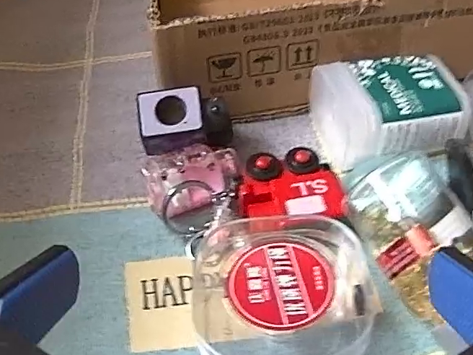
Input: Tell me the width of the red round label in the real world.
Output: 1.7 inches
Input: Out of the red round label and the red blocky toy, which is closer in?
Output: the red round label
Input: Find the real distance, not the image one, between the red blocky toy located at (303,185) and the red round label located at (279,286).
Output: 2.8 inches
